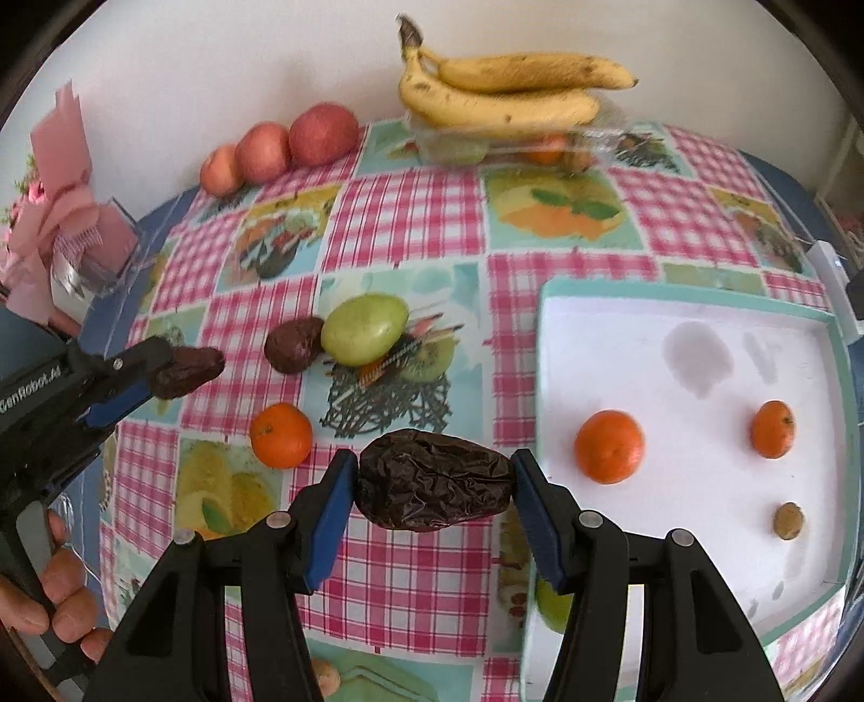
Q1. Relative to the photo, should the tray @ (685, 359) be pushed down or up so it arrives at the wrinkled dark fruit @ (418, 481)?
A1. Down

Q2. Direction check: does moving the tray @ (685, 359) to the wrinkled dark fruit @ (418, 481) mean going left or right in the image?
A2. Left

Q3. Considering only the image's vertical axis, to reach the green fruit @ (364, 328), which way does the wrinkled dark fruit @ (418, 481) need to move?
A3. Up

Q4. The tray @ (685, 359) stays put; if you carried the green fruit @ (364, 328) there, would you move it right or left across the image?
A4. Right

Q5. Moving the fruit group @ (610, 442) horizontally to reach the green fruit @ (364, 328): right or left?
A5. Left

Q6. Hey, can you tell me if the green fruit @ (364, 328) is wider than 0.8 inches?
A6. Yes

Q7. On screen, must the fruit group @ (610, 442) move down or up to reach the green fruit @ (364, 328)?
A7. Up

